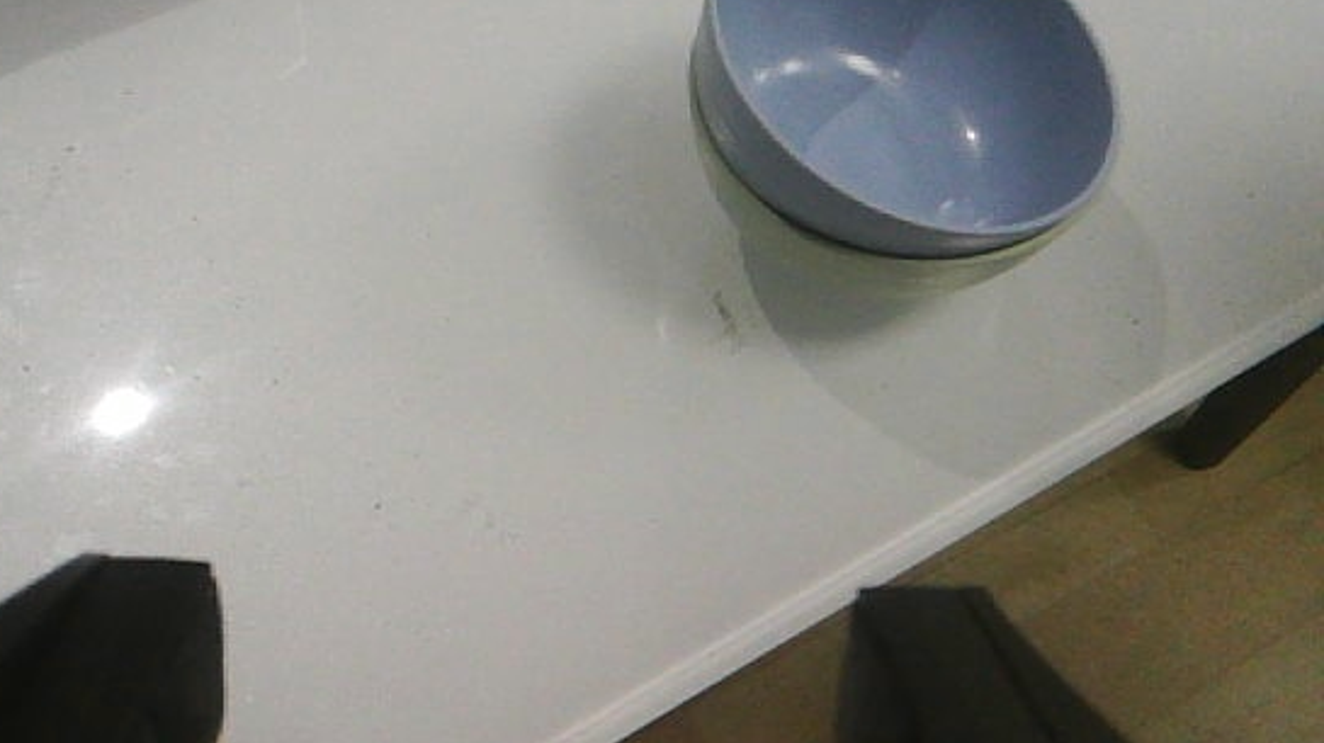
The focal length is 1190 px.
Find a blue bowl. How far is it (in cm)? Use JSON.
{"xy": [900, 83], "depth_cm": 42.8}
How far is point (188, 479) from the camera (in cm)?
38.1
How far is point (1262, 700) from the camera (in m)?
1.051
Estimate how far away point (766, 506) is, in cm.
37.4
